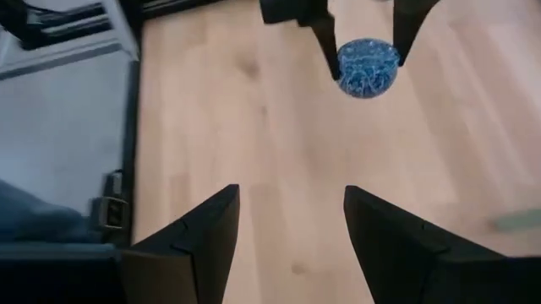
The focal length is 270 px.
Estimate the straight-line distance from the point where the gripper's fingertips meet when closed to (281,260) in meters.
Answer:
0.29

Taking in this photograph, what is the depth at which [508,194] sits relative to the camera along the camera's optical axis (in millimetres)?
351

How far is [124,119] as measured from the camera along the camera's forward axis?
1.659 ft

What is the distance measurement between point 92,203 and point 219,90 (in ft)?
0.88

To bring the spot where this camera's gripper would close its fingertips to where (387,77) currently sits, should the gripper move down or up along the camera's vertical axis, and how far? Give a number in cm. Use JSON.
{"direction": "up", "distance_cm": 9.3}

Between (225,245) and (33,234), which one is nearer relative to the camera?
(225,245)

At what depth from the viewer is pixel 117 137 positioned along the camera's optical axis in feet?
1.63

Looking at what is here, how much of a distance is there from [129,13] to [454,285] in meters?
0.69

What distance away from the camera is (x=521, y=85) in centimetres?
39.9

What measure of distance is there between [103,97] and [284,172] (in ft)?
1.30

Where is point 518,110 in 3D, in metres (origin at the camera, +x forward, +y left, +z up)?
(0.387, -0.356, 0.058)

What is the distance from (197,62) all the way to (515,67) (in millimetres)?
525

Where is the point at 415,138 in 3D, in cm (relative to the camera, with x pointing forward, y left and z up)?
(39.9, -21.4, 1.8)

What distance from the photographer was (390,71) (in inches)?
10.83

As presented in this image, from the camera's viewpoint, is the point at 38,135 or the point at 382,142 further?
the point at 38,135

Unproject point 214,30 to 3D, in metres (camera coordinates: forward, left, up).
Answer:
(0.549, 0.110, 0.241)

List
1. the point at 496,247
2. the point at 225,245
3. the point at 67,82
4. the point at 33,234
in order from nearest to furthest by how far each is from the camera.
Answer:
the point at 225,245, the point at 496,247, the point at 33,234, the point at 67,82

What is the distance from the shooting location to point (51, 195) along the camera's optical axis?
0.47 meters

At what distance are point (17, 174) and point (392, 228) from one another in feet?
2.17

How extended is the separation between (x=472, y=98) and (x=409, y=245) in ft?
1.46

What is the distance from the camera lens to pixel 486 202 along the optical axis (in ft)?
1.16

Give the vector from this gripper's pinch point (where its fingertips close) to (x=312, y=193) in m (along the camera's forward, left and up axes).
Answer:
(0.287, -0.052, -0.044)

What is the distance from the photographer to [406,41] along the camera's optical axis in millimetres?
266

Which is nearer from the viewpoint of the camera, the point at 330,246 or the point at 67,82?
the point at 330,246

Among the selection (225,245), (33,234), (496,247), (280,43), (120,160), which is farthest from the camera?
(280,43)

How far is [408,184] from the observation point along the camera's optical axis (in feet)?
1.24

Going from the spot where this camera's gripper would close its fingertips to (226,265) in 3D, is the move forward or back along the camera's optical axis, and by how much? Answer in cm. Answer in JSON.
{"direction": "back", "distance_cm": 2.4}
